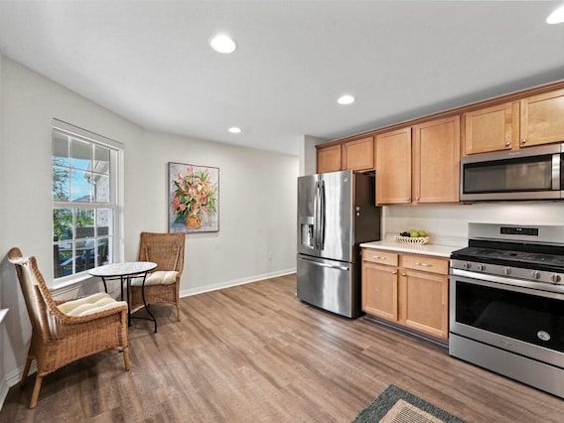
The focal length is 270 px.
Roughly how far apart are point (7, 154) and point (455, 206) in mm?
4103

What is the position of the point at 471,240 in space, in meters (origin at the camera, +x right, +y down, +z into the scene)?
(1.93, 0.30, 2.83)

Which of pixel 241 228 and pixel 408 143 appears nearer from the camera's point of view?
pixel 408 143

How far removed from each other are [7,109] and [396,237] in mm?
3848

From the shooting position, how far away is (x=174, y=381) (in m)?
2.12

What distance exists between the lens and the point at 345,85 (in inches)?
96.3

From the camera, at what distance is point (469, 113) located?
2.64 metres

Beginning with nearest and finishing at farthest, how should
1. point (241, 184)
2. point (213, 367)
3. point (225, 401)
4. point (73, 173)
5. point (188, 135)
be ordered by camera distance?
point (225, 401), point (213, 367), point (73, 173), point (188, 135), point (241, 184)

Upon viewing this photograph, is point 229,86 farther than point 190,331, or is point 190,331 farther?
point 190,331

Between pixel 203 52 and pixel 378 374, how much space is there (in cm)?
280

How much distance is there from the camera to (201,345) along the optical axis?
2.68 metres

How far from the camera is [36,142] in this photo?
86.8 inches

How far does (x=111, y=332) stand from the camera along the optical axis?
2129mm

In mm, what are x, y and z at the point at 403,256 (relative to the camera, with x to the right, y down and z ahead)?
(1271, 475, 2884)

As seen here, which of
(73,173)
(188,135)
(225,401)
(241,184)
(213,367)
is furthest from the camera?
(241,184)

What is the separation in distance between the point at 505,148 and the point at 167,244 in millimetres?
3810

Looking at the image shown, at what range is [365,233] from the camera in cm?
339

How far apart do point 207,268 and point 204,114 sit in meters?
2.41

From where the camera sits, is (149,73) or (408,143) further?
(408,143)

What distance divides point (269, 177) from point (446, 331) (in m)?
3.67

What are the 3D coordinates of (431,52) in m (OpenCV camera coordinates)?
(1.04, -1.11, 1.92)

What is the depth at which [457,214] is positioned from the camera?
302 cm

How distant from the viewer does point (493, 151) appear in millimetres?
2506
